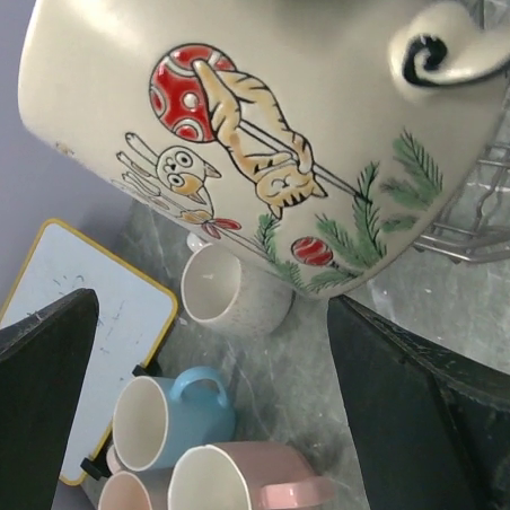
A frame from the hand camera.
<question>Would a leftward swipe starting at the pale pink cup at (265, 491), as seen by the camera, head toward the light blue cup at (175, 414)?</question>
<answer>Yes.</answer>
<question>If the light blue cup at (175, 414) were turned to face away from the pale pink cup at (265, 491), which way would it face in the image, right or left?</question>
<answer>Left.</answer>
